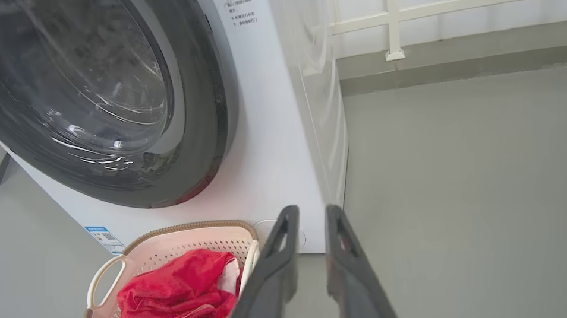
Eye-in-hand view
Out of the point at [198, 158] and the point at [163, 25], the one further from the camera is the point at [198, 158].
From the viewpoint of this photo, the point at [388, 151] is 773 mm away.
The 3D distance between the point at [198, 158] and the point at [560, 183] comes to 679 mm.
